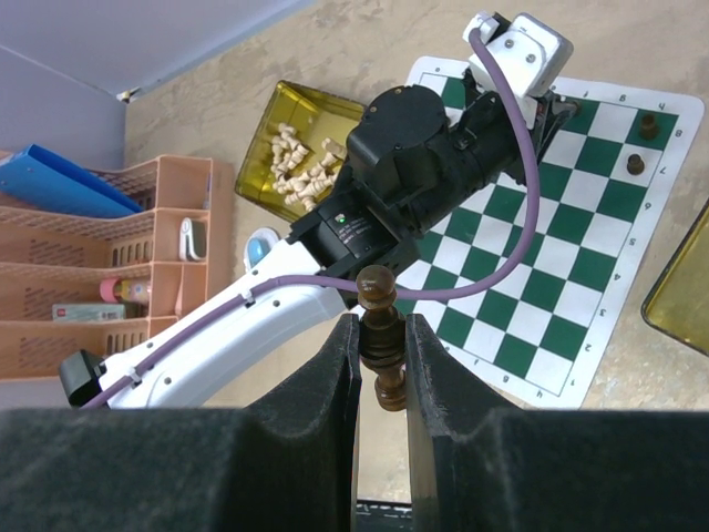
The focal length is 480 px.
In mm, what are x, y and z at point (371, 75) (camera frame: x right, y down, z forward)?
(24, -257, 653)

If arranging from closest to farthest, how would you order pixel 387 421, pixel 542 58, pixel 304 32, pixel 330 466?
pixel 330 466 → pixel 542 58 → pixel 387 421 → pixel 304 32

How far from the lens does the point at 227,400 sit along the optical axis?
72.0 cm

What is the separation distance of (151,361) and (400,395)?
9.93 inches

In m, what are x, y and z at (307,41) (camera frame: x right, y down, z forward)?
(-0.069, -0.336, 0.731)

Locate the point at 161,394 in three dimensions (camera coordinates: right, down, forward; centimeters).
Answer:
(-13.8, 9.2, 35.2)

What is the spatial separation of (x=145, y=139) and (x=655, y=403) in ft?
3.010

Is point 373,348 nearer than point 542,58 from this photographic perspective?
Yes

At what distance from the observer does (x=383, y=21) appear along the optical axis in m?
0.653

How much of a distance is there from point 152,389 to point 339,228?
0.178 metres

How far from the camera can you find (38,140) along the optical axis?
2.889 ft

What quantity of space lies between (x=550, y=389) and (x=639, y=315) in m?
0.112

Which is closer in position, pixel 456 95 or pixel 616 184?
pixel 616 184

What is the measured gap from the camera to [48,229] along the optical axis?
2.710 ft

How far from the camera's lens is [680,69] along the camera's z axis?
443mm

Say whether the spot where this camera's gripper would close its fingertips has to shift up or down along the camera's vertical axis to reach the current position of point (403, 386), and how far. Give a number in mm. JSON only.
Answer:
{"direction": "down", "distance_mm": 23}

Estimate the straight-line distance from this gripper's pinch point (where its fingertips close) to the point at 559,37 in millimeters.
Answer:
261

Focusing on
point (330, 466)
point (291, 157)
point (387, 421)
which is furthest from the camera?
point (291, 157)

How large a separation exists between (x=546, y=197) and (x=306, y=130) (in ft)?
1.191

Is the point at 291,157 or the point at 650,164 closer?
the point at 650,164

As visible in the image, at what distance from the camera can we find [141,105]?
0.959 metres

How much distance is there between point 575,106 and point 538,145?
0.100 m

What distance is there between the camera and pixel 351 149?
0.333 metres

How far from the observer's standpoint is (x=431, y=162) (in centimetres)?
33.2

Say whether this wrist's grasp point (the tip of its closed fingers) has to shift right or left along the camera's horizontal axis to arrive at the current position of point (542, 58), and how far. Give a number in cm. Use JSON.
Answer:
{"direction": "right", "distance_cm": 11.4}

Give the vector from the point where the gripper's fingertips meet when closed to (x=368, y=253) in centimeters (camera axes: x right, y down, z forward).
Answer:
(0.2, -2.7, 21.3)

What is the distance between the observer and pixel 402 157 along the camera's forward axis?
32.5 cm
